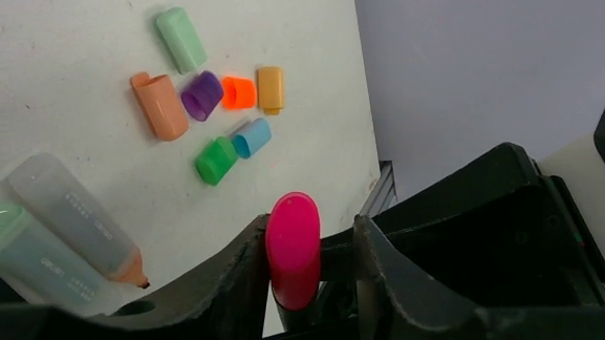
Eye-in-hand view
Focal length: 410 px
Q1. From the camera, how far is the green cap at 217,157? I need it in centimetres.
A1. 31.1 centimetres

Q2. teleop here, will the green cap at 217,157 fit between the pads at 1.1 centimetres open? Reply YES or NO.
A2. NO

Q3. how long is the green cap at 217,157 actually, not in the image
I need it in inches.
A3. 1.4 inches

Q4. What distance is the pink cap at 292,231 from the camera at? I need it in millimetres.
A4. 121 millimetres

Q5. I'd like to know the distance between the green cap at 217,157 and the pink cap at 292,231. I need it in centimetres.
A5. 20.7 centimetres

